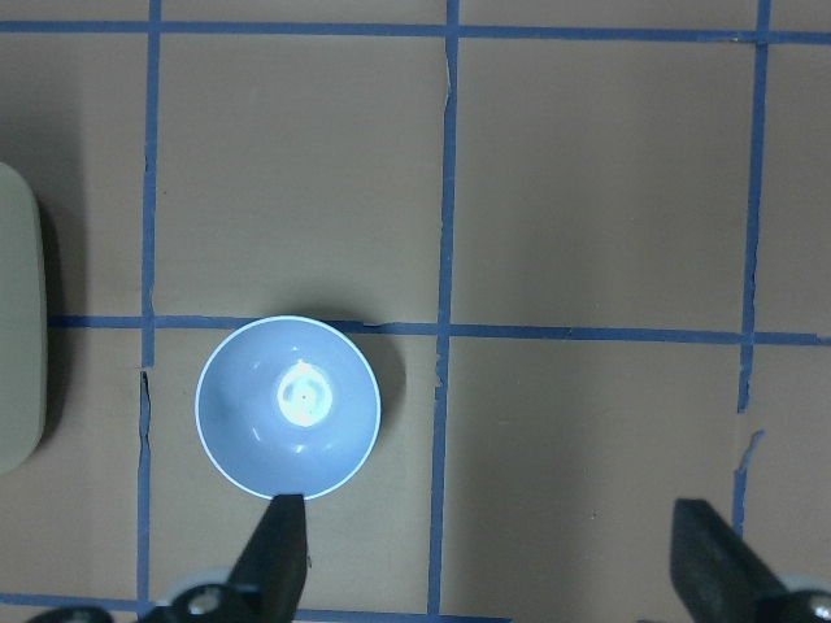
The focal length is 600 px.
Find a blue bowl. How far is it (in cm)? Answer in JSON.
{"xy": [287, 390], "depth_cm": 48.9}
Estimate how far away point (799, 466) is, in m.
0.48
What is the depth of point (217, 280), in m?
0.49
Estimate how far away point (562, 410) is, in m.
0.48
